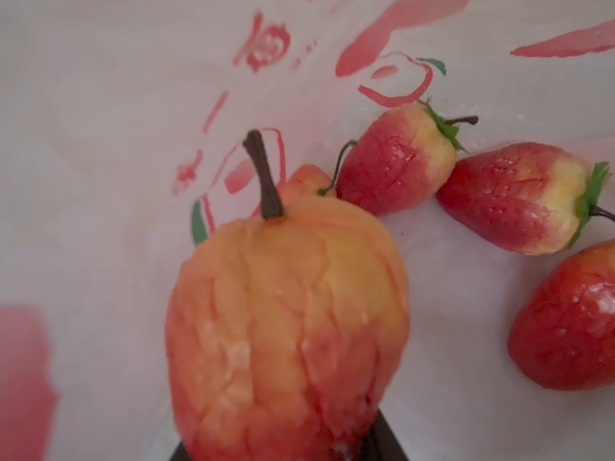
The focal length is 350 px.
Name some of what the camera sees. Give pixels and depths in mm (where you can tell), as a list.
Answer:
- small orange fruit (304, 179)
- orange-red peach (286, 327): 64 mm

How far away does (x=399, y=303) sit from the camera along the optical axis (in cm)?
7.9

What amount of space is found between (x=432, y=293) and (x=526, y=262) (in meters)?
0.055

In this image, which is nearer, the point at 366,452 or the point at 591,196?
the point at 366,452

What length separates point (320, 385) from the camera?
0.065m

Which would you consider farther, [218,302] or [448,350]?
[448,350]

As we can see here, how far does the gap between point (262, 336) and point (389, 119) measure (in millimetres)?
169

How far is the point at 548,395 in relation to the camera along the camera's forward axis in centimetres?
18.5

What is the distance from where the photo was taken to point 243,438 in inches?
2.50

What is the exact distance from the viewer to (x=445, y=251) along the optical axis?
21.7 centimetres

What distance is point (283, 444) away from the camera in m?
0.065

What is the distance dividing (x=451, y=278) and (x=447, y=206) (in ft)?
0.132

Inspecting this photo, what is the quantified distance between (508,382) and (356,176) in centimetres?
13.1

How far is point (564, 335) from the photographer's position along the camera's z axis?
0.555ft

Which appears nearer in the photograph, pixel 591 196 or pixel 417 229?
pixel 591 196

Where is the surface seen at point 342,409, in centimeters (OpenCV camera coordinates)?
(0.7, 3.2, 6.8)

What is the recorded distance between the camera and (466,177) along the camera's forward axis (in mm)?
201

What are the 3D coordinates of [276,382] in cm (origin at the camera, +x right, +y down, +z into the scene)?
(-0.6, 2.5, 6.3)
